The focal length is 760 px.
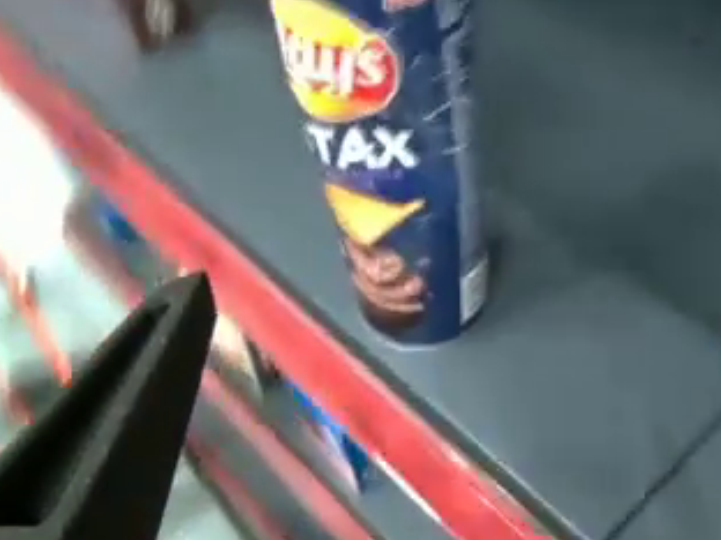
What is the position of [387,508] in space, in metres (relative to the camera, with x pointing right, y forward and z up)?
(0.027, 0.754, -0.239)

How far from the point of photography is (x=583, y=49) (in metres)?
0.503

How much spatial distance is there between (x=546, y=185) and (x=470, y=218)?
0.438 feet

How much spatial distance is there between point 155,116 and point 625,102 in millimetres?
298

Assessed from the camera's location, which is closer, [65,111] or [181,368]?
[181,368]

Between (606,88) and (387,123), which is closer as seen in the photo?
(387,123)

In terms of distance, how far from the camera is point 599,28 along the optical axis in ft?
1.690

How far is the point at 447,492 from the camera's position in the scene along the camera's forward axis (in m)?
0.348

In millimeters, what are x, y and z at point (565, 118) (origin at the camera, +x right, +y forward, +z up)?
(126, 464, 93)

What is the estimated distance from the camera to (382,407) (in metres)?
0.369

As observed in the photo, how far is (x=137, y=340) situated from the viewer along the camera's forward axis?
11.3 cm

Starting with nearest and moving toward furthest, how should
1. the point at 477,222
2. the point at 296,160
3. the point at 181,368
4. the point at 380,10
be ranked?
the point at 181,368
the point at 380,10
the point at 477,222
the point at 296,160

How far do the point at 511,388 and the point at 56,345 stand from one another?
141.0 cm

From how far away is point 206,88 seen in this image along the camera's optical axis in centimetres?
53.2

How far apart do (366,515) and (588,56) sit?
1.593ft

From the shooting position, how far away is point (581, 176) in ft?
1.417

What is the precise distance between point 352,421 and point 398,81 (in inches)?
7.74

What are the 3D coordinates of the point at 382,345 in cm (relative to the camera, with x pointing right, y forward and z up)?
(1.2, 38.1, -3.7)

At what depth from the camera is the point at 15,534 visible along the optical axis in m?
0.080

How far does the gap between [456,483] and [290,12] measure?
210mm

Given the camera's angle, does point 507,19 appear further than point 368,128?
Yes

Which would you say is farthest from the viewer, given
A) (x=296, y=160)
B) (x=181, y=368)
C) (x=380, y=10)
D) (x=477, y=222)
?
(x=296, y=160)

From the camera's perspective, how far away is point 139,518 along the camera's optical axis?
98mm
